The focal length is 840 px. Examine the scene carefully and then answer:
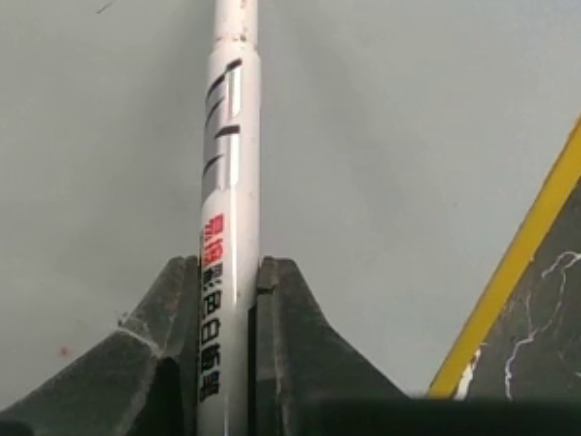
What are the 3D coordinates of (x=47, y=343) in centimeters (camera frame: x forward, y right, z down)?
(25.8, -7.5, 3.8)

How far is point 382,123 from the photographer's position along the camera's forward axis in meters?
0.19

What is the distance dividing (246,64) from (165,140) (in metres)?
0.06

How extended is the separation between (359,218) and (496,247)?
0.03m

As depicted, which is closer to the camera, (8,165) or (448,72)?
(448,72)

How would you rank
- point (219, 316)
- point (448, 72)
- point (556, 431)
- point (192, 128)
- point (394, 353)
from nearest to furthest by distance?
1. point (556, 431)
2. point (219, 316)
3. point (448, 72)
4. point (192, 128)
5. point (394, 353)

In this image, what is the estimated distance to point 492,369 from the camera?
35.0cm

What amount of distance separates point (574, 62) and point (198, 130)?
0.279 ft

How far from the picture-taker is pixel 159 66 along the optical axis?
0.19 metres

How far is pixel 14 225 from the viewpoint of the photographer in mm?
231

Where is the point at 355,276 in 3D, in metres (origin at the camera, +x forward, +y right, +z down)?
(0.214, 0.016, 0.015)

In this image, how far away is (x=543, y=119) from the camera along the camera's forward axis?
17.7cm

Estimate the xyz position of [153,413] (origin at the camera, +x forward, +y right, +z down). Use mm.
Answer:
(82, -13, 19)

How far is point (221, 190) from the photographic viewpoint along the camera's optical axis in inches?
5.50

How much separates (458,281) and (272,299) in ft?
0.33

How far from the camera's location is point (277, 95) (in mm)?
188

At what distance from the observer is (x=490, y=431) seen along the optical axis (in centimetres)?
3.4

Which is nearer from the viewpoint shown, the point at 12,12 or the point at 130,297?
the point at 12,12

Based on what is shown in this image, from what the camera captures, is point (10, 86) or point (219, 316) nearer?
point (219, 316)

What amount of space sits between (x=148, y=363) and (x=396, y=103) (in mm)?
105

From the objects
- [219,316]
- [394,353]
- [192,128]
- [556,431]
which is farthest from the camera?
[394,353]

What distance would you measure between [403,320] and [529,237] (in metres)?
0.04

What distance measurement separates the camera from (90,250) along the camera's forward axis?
0.23 meters
